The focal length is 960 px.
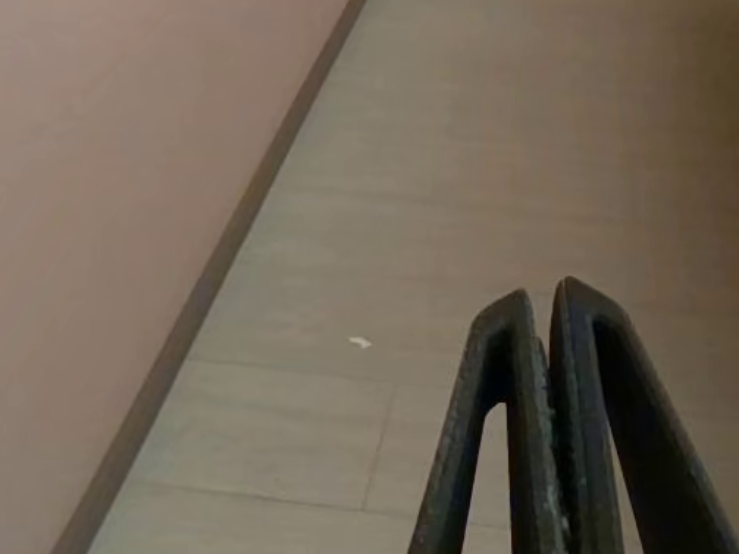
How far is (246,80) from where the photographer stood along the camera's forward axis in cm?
128.3

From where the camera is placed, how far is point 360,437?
1.043 m

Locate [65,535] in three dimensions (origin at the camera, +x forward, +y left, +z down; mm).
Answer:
(910, 284, 245)

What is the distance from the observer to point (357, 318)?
119.0 centimetres

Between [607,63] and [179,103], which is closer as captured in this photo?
[179,103]

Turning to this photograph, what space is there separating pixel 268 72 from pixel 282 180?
0.151 m

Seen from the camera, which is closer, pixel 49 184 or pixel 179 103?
pixel 49 184

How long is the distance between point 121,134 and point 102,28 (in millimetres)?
101

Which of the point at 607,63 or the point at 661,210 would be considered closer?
the point at 661,210

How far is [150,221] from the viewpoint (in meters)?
1.041

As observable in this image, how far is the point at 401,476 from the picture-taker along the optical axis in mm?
996

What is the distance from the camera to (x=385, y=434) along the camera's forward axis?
1045 mm

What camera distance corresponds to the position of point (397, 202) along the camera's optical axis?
4.490ft

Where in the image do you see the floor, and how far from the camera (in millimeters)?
(459, 262), 1264 millimeters

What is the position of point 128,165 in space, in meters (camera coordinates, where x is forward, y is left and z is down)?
(0.978, 0.233, -0.107)

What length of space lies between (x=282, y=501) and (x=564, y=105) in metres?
0.870

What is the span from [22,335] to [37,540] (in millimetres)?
192

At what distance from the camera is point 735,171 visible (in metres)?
1.402
